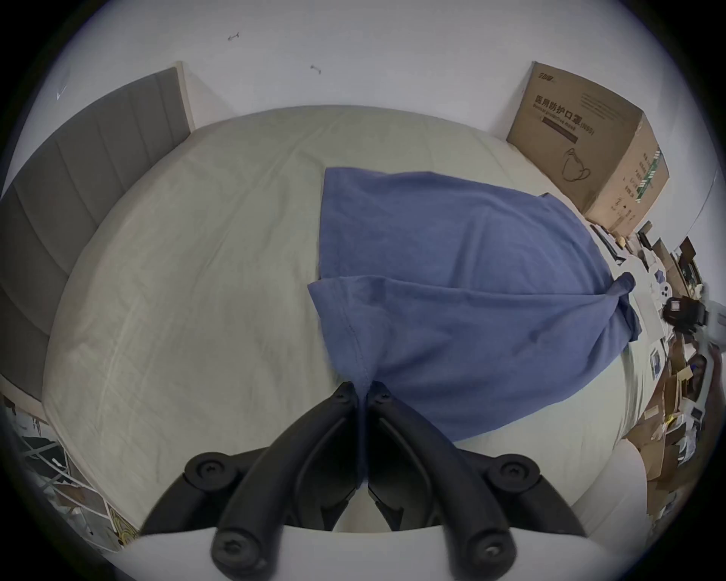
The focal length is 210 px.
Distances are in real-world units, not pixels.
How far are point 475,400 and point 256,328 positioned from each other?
0.642 feet

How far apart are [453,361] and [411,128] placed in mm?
654

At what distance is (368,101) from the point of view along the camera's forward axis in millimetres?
661

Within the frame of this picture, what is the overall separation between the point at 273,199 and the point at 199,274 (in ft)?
0.466

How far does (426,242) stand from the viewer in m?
0.237

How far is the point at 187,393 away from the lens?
0.434 ft

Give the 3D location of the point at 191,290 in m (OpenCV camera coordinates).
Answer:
(-0.185, -0.001, 0.183)

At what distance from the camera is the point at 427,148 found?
419 mm

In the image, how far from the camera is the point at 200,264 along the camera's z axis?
20.1cm

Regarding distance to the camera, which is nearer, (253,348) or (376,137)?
(253,348)

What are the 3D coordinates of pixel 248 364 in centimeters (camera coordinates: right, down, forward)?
(-9.5, 6.1, 15.5)

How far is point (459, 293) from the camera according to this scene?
7.56 inches

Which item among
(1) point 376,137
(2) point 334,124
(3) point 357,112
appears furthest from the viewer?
(3) point 357,112

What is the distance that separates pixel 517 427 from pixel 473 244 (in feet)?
0.700

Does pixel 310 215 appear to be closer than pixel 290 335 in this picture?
No

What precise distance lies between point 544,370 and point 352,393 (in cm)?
20.6

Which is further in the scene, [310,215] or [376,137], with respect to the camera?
[376,137]

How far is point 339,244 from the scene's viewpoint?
0.742 feet

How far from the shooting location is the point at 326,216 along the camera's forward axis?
0.249 metres

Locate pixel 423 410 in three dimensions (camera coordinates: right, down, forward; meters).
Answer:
(0.045, 0.089, 0.141)

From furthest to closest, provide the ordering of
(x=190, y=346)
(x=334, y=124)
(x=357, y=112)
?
(x=357, y=112), (x=334, y=124), (x=190, y=346)

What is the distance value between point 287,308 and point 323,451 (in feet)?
0.467

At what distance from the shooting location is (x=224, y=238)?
223 millimetres
